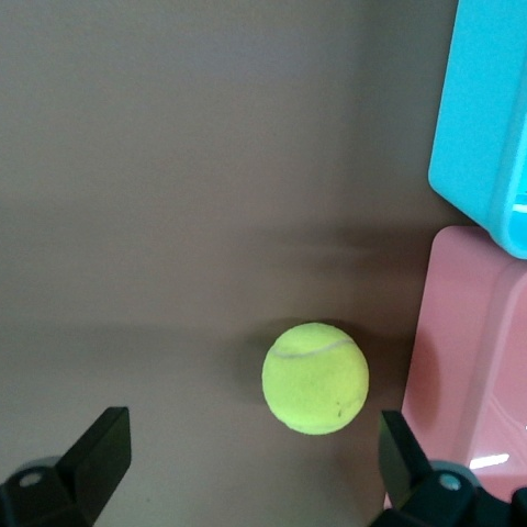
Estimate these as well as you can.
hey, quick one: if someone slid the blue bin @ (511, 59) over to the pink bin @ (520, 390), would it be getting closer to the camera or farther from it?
farther
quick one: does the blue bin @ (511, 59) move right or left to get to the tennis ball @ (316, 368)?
left
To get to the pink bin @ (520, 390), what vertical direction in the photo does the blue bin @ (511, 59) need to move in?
down
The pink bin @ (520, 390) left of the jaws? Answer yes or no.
no
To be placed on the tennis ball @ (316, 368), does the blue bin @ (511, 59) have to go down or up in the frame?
down
